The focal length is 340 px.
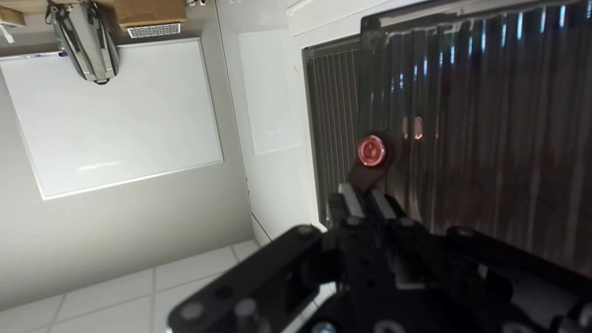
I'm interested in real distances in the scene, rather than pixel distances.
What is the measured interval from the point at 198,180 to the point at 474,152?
79.81 inches

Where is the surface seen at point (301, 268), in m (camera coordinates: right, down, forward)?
(0.002, 0.033, 0.109)

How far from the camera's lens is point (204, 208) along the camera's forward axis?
211.0 cm

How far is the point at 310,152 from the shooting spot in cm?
39.7

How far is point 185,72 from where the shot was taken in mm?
2019

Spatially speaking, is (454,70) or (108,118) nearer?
(454,70)

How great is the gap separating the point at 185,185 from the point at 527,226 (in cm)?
205.8

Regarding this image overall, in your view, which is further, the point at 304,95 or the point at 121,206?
the point at 121,206

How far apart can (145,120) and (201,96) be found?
1.152 ft

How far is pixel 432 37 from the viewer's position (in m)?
0.185

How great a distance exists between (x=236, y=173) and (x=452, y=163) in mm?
2000

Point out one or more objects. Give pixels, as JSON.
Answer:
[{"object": "reddish-brown leather-like strap handle", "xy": [366, 174]}, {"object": "round coppery rivet", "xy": [371, 150]}]

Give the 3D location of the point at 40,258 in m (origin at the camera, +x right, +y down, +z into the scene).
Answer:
(-1.453, 0.524, 1.934)

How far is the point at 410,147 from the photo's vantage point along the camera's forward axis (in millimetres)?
207

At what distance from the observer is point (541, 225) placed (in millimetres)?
157

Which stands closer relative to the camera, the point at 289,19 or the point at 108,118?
the point at 289,19

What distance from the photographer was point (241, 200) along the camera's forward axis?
7.118ft

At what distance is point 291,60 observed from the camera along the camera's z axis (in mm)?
387
